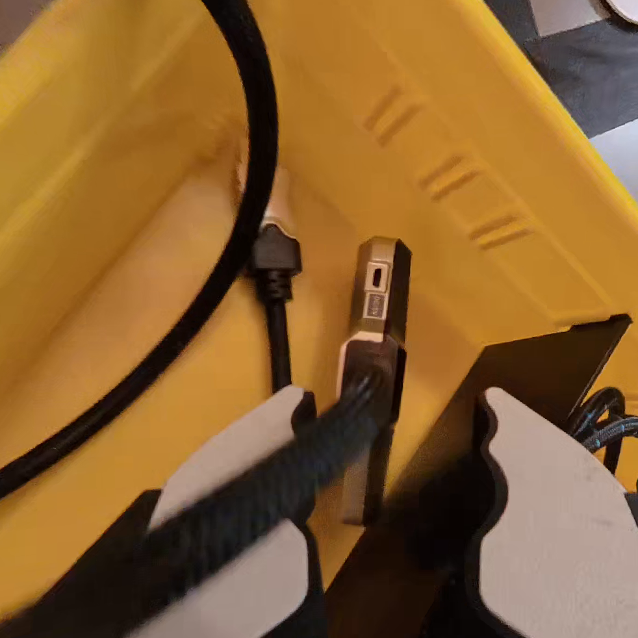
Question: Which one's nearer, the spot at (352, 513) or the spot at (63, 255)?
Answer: the spot at (63, 255)

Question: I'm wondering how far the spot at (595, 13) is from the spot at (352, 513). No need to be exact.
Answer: 26 centimeters

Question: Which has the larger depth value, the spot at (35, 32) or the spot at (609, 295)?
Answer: the spot at (609, 295)

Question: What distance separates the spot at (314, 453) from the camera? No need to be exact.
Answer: 8 centimeters

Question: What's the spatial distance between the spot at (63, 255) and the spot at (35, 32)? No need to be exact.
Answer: 6 centimeters

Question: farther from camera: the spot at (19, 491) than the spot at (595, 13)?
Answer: no

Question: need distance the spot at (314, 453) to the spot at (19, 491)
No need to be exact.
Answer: 15 centimeters

